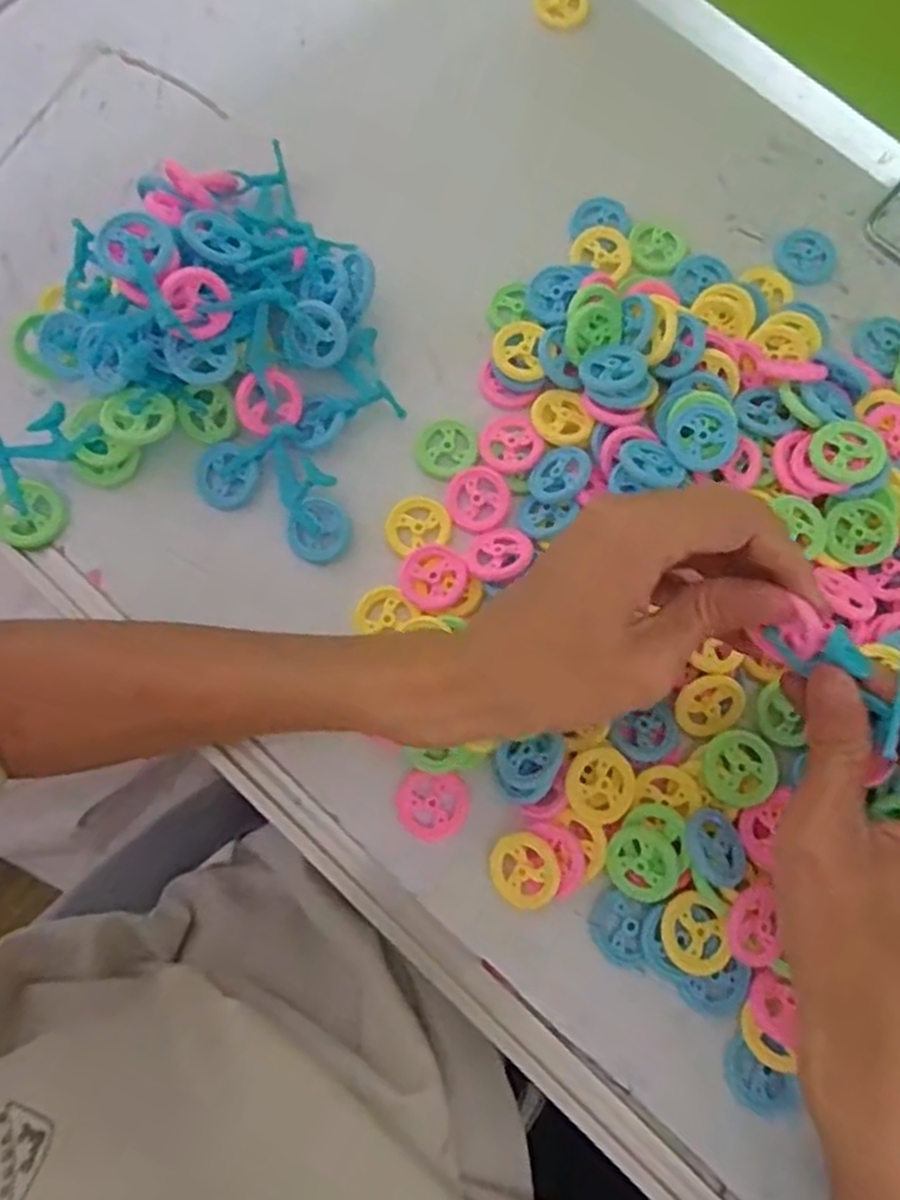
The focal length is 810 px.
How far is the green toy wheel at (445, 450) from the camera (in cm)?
37.5
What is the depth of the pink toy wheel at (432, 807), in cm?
33.6
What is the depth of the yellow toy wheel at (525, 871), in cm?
32.4
